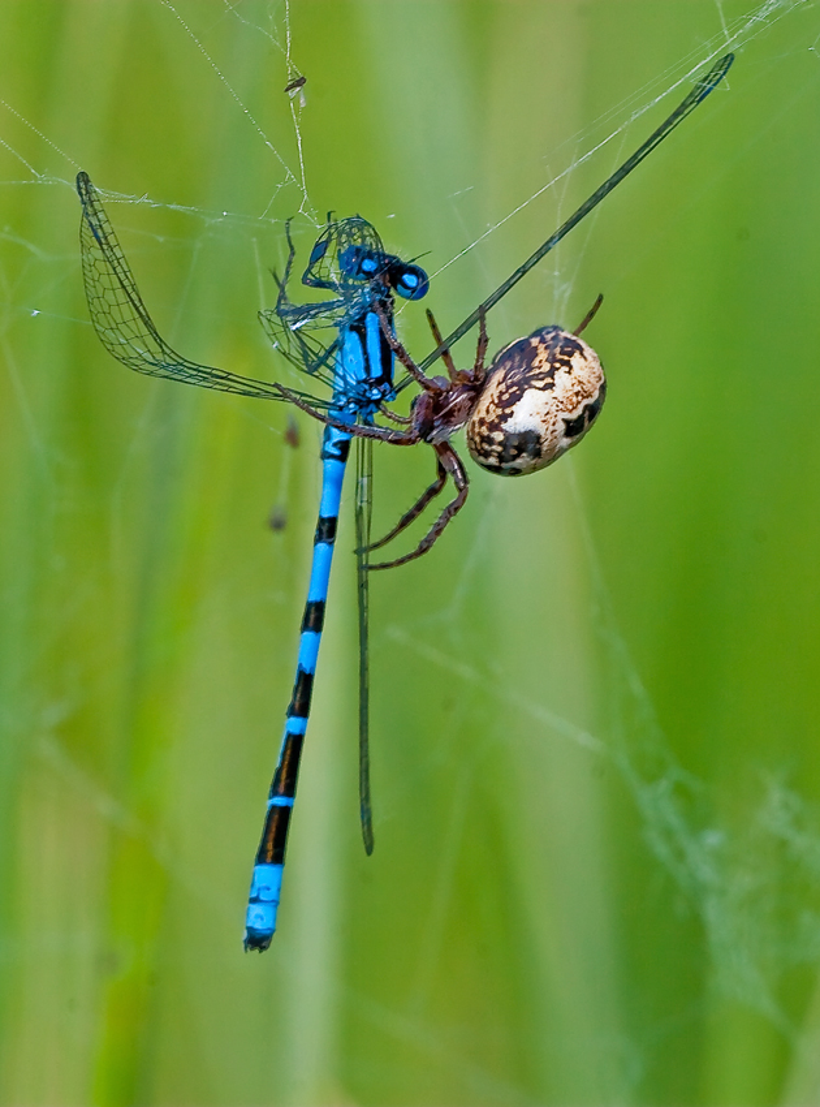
Find the true width of the spider. Looks like 0.009 m.
How far off is the spider from whoever took this picture? About 0.043 m.
